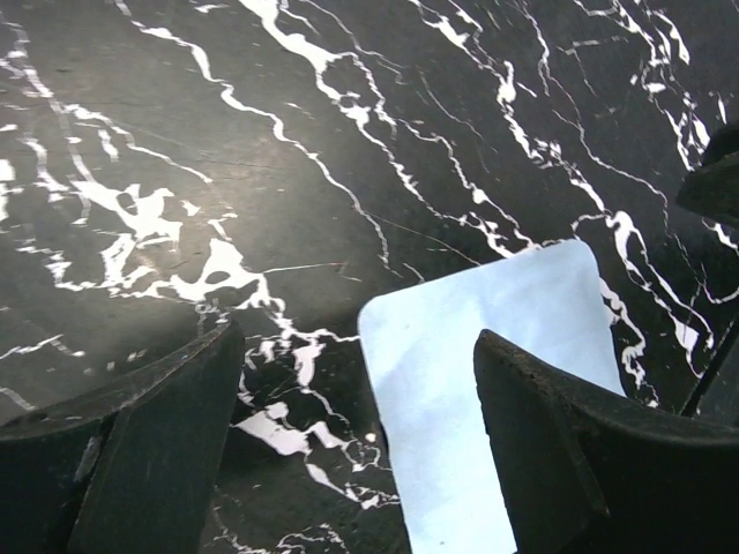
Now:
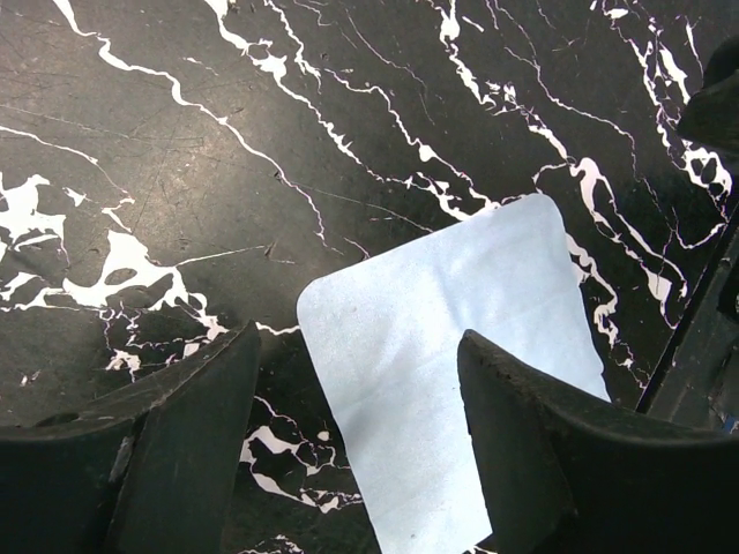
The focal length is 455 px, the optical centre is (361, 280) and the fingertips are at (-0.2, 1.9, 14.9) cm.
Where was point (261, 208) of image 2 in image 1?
[337, 231]
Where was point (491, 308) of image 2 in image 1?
[527, 338]
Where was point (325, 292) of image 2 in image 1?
[384, 308]
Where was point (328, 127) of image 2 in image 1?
[398, 168]
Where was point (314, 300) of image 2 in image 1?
[373, 315]
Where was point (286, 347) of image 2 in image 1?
[346, 354]
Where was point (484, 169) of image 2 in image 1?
[529, 214]
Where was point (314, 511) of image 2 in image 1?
[356, 506]
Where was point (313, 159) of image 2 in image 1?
[383, 194]
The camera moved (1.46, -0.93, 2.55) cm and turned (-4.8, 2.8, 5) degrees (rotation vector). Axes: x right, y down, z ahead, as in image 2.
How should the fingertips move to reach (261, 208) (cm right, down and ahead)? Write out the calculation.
Match in image 1: (337, 231)
Lens distortion: small
Corrected for the turn = (337, 231) rotated by (4.8, -2.8, -5) degrees = (308, 195)
Shift in x = 308 - 261 = 47 px
Pixels from centre = 308 - 361 = -53 px
Depth = (focal length * move right - pixels from centre * move ahead) / shift = (455 * 1.46 - (-53) * 2.55) / 47 = (664.3 - (-135.15)) / 47 = 799.45 / 47 = 17.0 cm
Right of the camera = (x - centre x) * depth / focal length = (261 - 361) * 17.0 / 455 = -3.7 cm
Down from the camera = (y - centre y) * depth / focal length = (208 - 280) * 17.0 / 455 = -2.7 cm
From the fingertips = (right, down, depth) - fingertips = (-3.7, -2.7, 17.0) - (-0.2, 1.9, 14.9) = (-3.5, -4.6, 2.1) cm
Between the fingers? no
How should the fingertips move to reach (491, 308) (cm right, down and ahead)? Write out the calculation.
Match in image 1: (527, 338)
Lens distortion: small
Corrected for the turn = (527, 338) rotated by (4.8, -2.8, -5) degrees = (504, 286)
Shift in y = 286 - 308 = -22 px
Pixels from centre = 286 - 280 = 6 px
Depth = (focal length * move down - pixels from centre * move ahead) / shift = (455 * (-0.93) - 6 * 2.55) / (-22) = (-423.15 - 15.3) / (-22) = -438.45 / (-22) = 19.9 cm
Right of the camera = (x - centre x) * depth / focal length = (491 - 361) * 19.9 / 455 = 5.7 cm
Down from the camera = (y - centre y) * depth / focal length = (308 - 280) * 19.9 / 455 = 1.2 cm
From the fingertips = (right, down, depth) - fingertips = (5.7, 1.2, 19.9) - (-0.2, 1.9, 14.9) = (5.9, -0.7, 5.0) cm
Between the fingers? no
